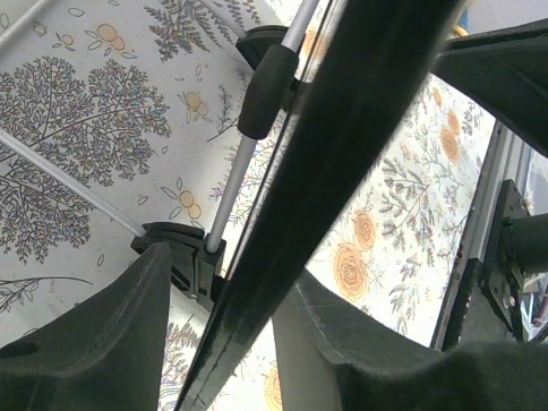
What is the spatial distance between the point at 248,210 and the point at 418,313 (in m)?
0.195

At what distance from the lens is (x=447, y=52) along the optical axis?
264 mm

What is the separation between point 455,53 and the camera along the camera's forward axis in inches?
10.29

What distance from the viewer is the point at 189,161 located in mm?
264

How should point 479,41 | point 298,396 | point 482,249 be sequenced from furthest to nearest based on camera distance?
point 482,249, point 479,41, point 298,396

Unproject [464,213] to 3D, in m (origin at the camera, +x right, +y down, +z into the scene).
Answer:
(0.198, 0.008, 0.527)

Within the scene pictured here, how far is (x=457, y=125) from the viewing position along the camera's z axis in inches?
22.72

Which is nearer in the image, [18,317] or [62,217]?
[18,317]

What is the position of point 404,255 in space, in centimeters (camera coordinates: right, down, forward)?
(10.6, 4.1, 41.2)

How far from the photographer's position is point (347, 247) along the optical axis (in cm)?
35.3

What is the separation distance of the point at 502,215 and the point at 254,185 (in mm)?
385

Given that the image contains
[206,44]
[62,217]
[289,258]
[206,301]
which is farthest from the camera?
[206,44]

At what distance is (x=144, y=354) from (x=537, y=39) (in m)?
0.242

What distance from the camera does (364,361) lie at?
6.6cm

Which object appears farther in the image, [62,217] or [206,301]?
[206,301]

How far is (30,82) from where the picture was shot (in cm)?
20.5

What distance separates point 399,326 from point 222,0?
0.268 metres

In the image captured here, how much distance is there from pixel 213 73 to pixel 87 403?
0.260 metres

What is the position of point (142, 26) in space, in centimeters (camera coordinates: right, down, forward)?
(-7.3, -9.9, 26.2)

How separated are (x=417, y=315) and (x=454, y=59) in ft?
0.713

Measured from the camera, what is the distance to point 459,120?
0.585 m

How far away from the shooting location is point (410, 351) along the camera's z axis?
73 millimetres

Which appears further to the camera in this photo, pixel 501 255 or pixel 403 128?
pixel 501 255
